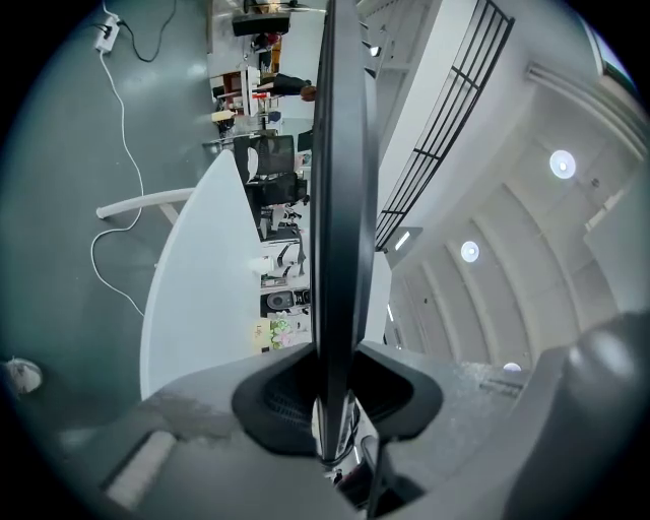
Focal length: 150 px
<question>Who's closer to the camera, pixel (438, 137) or pixel (242, 327)?</question>
<answer>Pixel (242, 327)</answer>
<question>the depth at pixel (438, 258) in centimetres?</question>
<answer>484 cm</answer>
<question>So how far away from us is pixel (299, 183) in this picture in centimetres?</question>
<answer>196 cm</answer>
<question>Checking: how far is pixel (413, 182) from my camera right now in centimetres?</question>
<answer>259 cm</answer>
<question>distance from pixel (284, 307) to pixel (299, 183) in centimetres?</question>
<answer>195 cm</answer>
<question>Judging from the image, how far is pixel (413, 182) from pixel (242, 327) in centimetres?</question>
<answer>343 cm</answer>
<question>Could you tell me how far apart pixel (438, 258) and pixel (404, 175) really are in centimetres?</question>
<answer>375 cm</answer>
